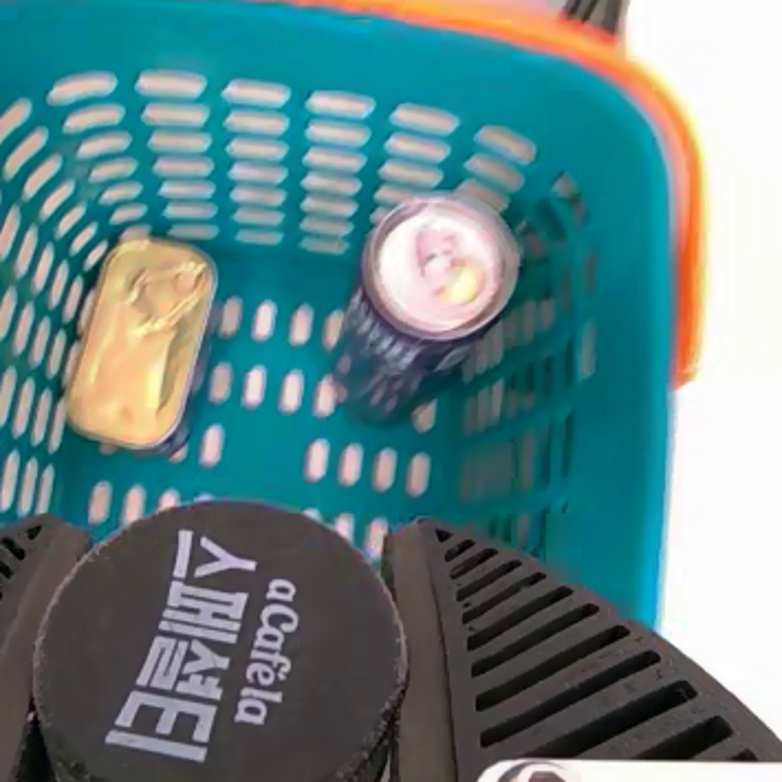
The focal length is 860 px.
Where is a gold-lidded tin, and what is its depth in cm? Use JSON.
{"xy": [139, 355], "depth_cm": 41.0}
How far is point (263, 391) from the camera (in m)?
0.460
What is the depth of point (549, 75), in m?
0.295
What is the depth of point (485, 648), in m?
0.094
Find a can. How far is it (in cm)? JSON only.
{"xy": [439, 269], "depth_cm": 31.3}
